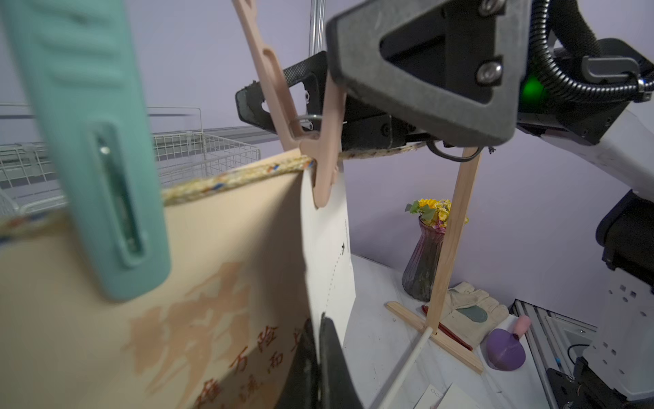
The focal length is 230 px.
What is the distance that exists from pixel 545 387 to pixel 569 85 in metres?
0.637

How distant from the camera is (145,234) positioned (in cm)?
5.4

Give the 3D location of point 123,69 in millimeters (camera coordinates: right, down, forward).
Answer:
(-39, -25, 46)

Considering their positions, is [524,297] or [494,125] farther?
[524,297]

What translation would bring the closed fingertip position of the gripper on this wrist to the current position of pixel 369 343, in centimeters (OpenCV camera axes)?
(10.6, 25.0, 42.4)

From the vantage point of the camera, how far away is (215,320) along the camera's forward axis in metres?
0.077

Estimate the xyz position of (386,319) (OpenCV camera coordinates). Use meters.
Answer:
(0.163, 0.282, 0.586)

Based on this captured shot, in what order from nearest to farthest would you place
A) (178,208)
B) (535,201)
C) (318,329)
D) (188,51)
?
(178,208)
(318,329)
(188,51)
(535,201)

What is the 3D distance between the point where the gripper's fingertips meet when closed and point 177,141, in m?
0.422

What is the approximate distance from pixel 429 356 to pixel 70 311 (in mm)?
617

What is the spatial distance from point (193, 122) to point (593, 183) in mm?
895

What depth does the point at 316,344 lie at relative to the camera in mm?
77

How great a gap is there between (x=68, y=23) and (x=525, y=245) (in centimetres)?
86.8

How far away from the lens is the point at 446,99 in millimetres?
78

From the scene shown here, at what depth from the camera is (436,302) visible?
52.1cm

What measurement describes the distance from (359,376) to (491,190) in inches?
22.02

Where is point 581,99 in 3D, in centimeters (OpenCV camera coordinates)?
(13.6, -5.0, 12.1)

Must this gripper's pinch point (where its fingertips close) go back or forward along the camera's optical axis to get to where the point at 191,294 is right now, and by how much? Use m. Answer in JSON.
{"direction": "back", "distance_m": 0.025}

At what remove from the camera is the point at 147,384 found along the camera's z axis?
66 mm

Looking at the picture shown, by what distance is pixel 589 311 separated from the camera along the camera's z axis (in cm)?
61.9

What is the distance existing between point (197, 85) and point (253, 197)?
44.4 centimetres

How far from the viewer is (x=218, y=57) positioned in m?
0.444

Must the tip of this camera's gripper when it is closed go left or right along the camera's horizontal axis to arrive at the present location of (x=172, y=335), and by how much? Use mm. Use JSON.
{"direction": "left", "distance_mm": 44}

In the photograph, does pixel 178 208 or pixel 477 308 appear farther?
pixel 477 308

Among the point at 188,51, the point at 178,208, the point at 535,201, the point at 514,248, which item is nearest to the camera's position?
the point at 178,208

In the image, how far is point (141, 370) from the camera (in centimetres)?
6.4

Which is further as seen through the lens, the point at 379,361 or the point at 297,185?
the point at 379,361
